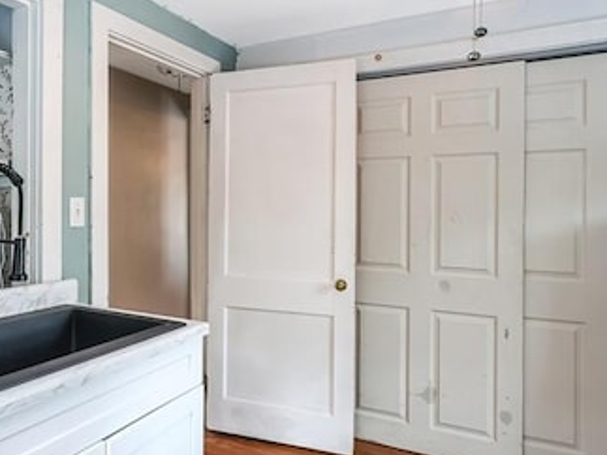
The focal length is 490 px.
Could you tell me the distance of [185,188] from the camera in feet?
12.6

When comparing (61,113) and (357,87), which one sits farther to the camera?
(357,87)

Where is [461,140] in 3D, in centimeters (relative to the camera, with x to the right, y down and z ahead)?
(73, -43, 251)

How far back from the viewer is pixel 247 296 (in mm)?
2587

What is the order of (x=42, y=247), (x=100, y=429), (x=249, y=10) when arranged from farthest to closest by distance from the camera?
(x=249, y=10)
(x=42, y=247)
(x=100, y=429)

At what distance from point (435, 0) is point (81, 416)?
2.20 metres

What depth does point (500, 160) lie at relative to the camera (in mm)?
2453

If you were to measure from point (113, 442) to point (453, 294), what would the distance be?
5.96 feet

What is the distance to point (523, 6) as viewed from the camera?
7.64 ft

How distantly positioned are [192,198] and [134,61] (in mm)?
971

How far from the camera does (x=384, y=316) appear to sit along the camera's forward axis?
2.69m

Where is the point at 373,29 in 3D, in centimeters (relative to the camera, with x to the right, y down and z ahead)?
(34, -102, 255)

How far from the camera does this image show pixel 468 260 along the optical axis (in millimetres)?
2537

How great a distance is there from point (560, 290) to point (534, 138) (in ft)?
2.27

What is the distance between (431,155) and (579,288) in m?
0.85

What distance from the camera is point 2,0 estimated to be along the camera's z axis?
4.75 ft

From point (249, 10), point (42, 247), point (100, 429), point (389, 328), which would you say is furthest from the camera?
point (389, 328)

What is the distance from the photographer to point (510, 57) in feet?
7.88

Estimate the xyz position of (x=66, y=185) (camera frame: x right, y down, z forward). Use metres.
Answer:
(-0.87, -0.15, 1.67)

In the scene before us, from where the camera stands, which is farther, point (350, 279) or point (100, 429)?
point (350, 279)

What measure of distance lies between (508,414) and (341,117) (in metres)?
1.56

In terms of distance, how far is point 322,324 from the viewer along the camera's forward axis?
98.9 inches

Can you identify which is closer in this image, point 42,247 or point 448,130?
point 42,247
